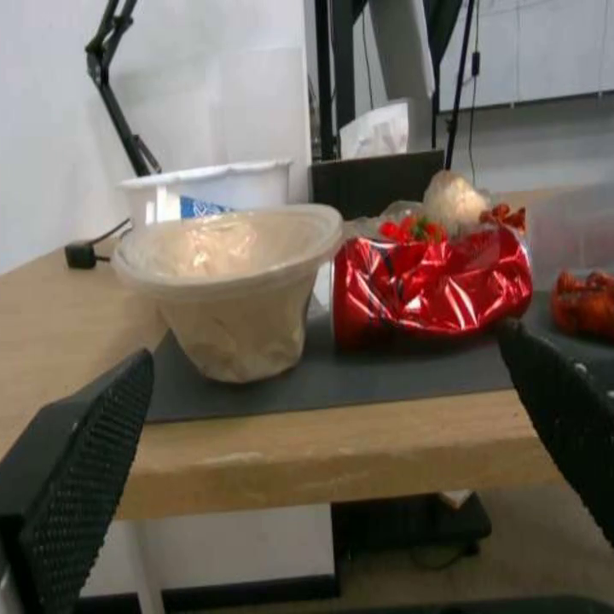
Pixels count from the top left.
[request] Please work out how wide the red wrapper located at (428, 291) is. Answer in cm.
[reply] 6.5 cm
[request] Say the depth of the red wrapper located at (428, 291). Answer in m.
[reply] 0.268 m
